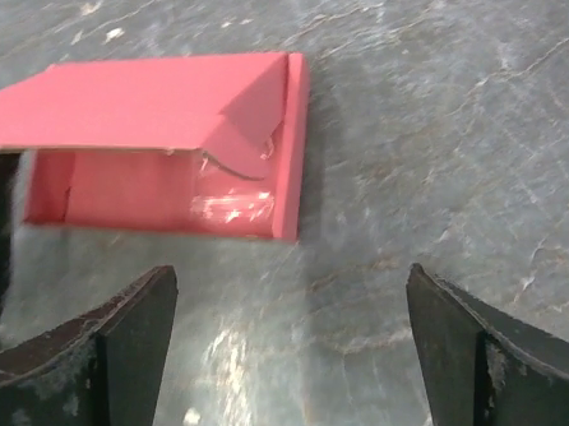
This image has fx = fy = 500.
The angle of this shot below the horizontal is 73 deg.
